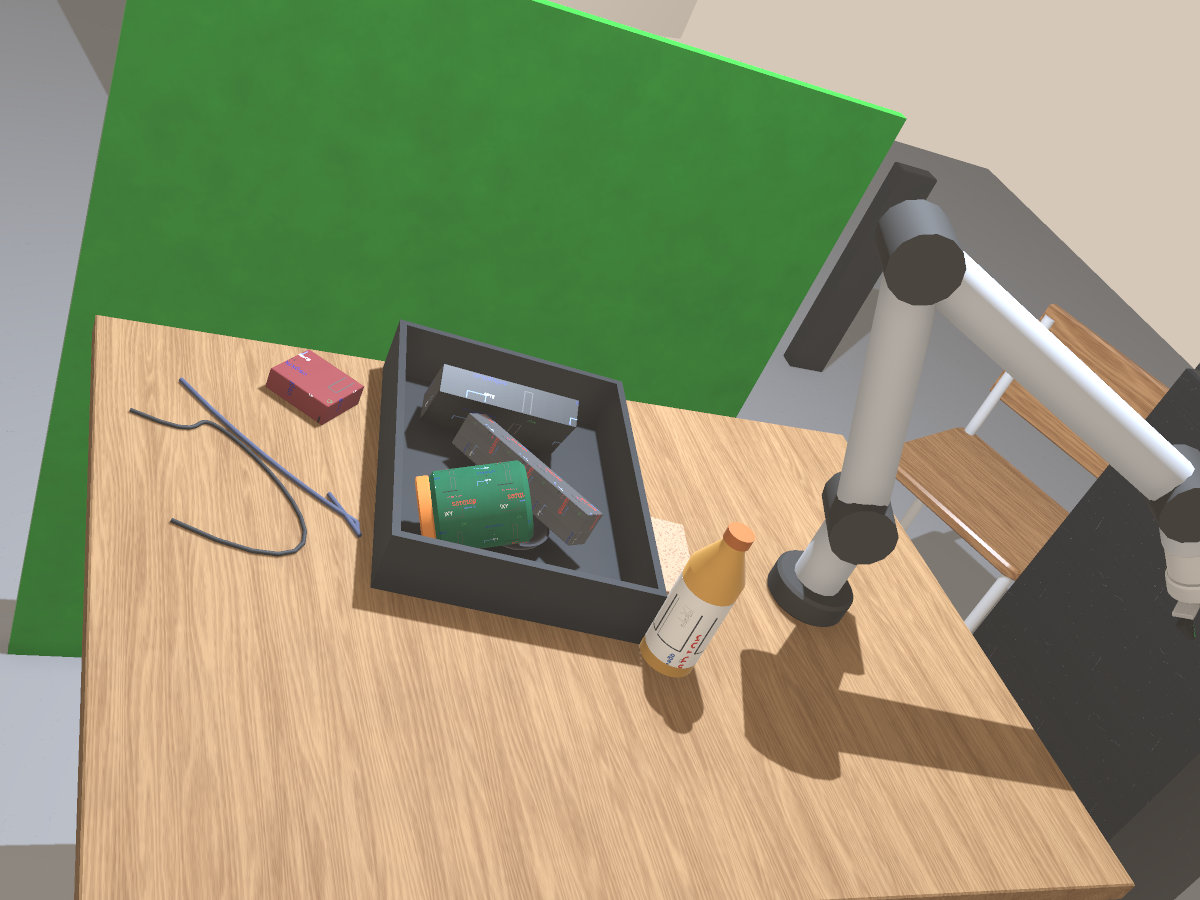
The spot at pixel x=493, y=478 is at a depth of 1.28m.
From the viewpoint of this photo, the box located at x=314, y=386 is 1.43m away.
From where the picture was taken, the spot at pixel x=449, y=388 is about 1.44m away.
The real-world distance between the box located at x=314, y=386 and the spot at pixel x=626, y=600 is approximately 0.45m.
